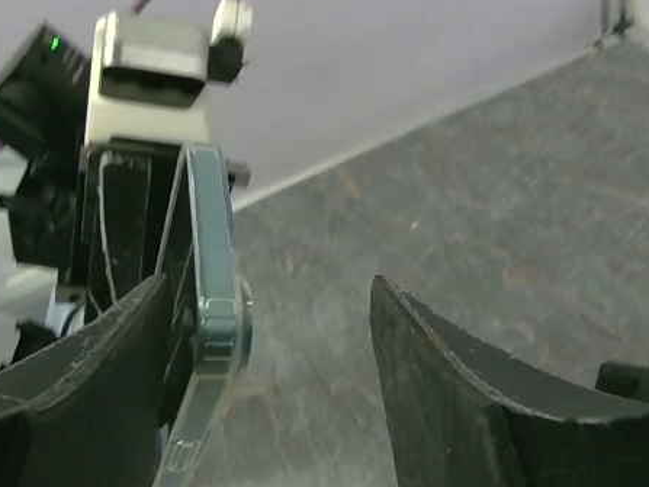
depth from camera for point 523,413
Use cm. 6.5 cm
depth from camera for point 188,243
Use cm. 15.0 cm
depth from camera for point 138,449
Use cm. 11.2 cm
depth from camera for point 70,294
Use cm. 28.1 cm
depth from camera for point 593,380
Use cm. 47.2 cm
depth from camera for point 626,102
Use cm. 63.6 cm
